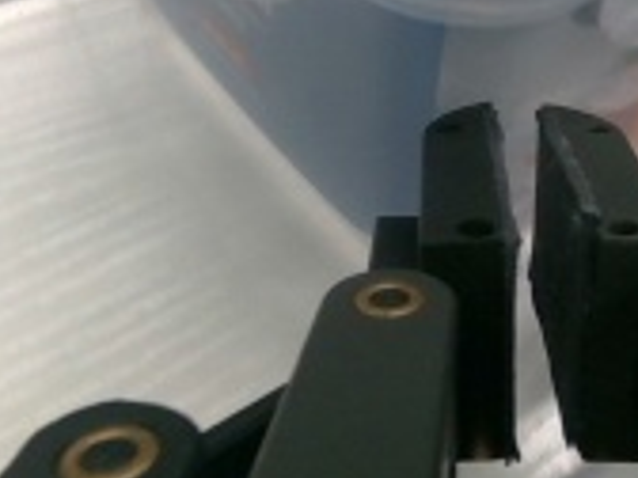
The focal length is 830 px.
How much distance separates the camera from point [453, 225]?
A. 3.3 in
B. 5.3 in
A.
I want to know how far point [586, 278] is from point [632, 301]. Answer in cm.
0.5 cm
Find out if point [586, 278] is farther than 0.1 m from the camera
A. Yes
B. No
B.
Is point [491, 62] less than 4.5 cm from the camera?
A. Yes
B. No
B.
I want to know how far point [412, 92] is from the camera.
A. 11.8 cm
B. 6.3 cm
A.
